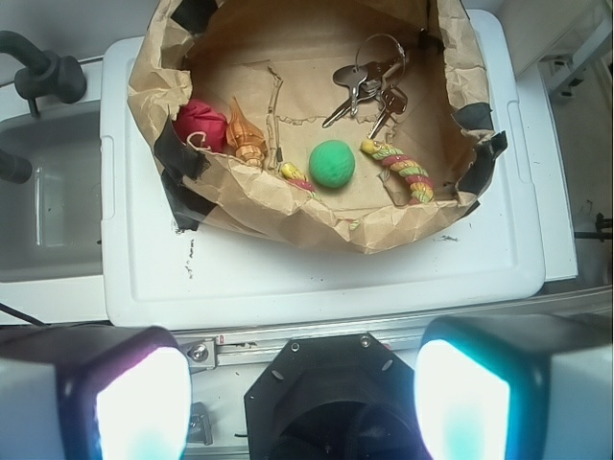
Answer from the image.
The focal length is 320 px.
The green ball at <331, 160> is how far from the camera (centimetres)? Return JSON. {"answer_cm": 28.1}
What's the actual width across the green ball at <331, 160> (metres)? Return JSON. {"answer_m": 0.041}
